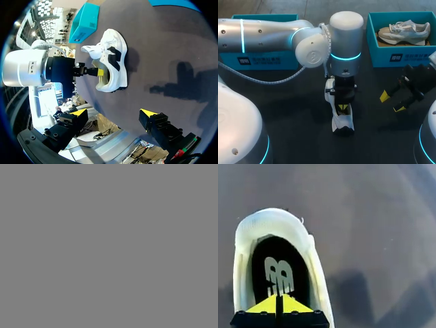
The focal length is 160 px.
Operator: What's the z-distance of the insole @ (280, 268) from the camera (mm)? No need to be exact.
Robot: 154
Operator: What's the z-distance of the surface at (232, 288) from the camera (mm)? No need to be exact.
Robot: 175
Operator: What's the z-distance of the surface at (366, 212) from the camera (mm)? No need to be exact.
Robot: 240
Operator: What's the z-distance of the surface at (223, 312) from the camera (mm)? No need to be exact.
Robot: 168
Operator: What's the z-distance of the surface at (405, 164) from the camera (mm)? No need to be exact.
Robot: 287
